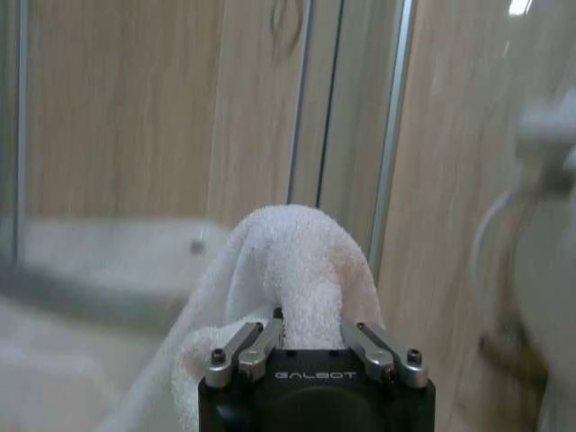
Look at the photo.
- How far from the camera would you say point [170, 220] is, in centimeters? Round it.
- 124 centimeters
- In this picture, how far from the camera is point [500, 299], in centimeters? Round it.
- 72 centimeters
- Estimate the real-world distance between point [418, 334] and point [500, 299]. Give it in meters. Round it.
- 0.21 meters
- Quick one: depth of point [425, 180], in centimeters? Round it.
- 82 centimeters
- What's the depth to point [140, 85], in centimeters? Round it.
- 107 centimeters
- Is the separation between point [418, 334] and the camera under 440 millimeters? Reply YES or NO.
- NO
